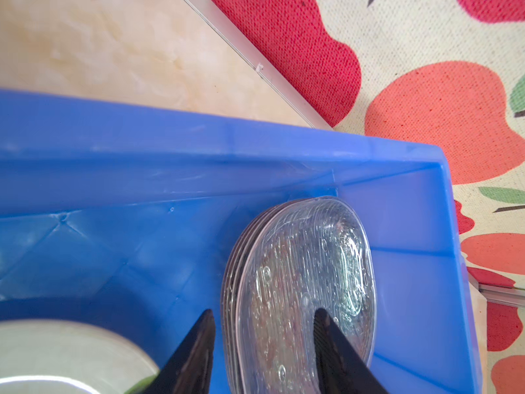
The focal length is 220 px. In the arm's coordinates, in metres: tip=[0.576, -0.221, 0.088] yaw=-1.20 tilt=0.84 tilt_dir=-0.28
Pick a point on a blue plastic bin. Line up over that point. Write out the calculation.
Blue plastic bin: at (120, 212)
Where the gripper would land: (230, 301)
Gap right in the picture: about -0.054 m
Gap up in the picture: about 0.044 m
Picture right, in the arm's axes = (cos(yaw), sin(yaw)) = (cos(-1.20), sin(-1.20)) = (0.362, -0.932)
Picture up, in the arm's axes = (-sin(yaw), cos(yaw)) = (0.932, 0.362)
Move = gap right * picture right + gap up * picture up = -0.054 * (0.362, -0.932) + 0.044 * (0.932, 0.362) = (0.021, 0.066) m
New position = tip + move = (0.576, -0.221) + (0.021, 0.066) = (0.597, -0.155) m
Distance to move = sqrt(0.021^2 + 0.066^2) = 0.069 m
Lined up to begin with (within 0.02 m)? 0.069 >= 0.02, so no
